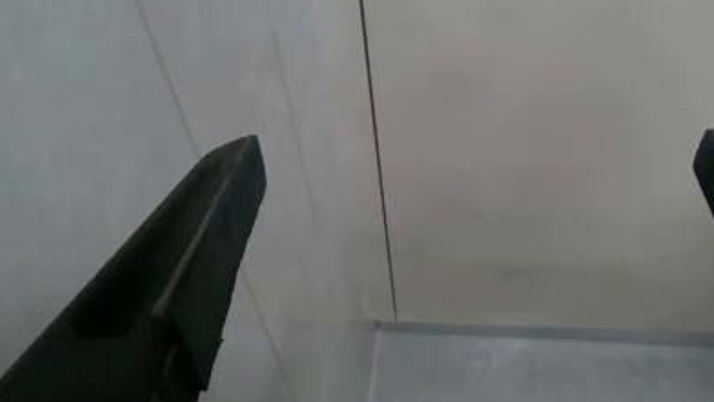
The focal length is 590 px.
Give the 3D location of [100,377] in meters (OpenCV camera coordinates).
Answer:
(-0.030, 0.021, 0.075)

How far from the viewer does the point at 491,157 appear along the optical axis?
0.51m

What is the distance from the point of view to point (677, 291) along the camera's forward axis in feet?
2.04

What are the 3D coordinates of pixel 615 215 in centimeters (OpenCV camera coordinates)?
(25.5, 1.4, 54.6)

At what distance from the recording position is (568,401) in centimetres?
67.3

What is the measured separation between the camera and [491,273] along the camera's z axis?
0.64 metres

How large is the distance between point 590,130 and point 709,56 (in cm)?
10.9

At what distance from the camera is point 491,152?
0.51 meters

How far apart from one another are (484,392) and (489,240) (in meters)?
0.21

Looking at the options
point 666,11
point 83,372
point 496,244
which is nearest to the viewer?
point 83,372

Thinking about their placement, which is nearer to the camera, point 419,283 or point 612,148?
point 612,148

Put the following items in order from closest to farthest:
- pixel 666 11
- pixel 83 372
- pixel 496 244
pixel 83 372, pixel 666 11, pixel 496 244

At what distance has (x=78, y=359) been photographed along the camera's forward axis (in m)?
0.08

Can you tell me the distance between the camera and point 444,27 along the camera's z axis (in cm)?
43.1

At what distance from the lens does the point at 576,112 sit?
467mm

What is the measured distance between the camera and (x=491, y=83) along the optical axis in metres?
0.46

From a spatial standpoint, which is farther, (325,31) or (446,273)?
(446,273)

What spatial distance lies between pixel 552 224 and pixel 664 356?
281 mm

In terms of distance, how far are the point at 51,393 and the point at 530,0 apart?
1.320 ft

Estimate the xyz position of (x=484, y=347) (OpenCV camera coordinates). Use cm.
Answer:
(16.2, 18.3, 72.6)

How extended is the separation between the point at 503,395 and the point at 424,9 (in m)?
0.47

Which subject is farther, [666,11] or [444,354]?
[444,354]
